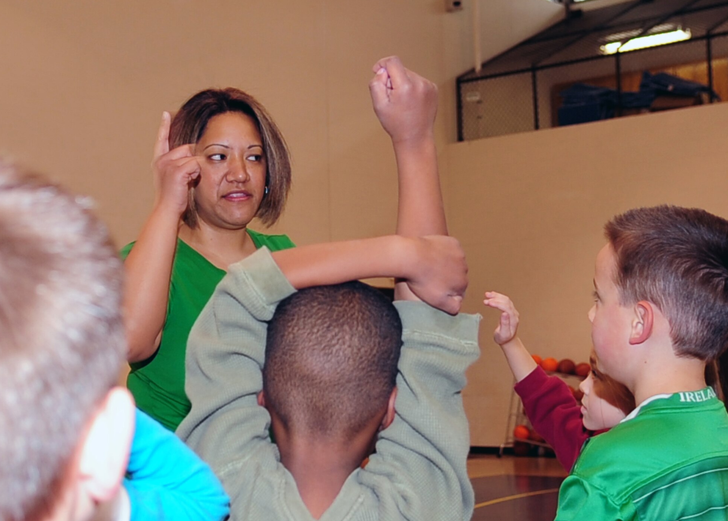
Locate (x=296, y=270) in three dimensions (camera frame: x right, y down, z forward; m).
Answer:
(-0.08, 0.01, 1.04)

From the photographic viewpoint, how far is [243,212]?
1925mm

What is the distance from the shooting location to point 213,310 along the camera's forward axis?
1.07 metres

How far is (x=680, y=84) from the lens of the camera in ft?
27.7

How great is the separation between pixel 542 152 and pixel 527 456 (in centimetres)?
317

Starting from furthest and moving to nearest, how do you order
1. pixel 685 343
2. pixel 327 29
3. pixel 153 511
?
pixel 327 29 → pixel 685 343 → pixel 153 511

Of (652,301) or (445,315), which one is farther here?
(652,301)

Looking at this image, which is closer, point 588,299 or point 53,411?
point 53,411

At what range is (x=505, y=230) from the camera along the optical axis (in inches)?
359

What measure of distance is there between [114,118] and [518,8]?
5.86 m

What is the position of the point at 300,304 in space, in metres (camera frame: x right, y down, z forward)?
(-0.08, 0.05, 1.04)

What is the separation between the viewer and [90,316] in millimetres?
480

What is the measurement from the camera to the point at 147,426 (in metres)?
0.78

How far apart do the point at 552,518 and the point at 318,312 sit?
13.7 ft

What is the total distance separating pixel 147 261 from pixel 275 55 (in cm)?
657

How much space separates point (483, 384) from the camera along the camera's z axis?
9067 millimetres

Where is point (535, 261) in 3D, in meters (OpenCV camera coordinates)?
(1.80, 0.01, 8.91)

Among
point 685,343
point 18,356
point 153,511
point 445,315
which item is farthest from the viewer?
point 685,343

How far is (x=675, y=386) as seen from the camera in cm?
137

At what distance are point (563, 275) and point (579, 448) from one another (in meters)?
7.02

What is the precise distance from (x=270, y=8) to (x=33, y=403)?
25.4 feet

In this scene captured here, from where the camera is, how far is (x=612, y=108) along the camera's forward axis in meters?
8.86

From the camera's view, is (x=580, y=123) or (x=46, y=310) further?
(x=580, y=123)
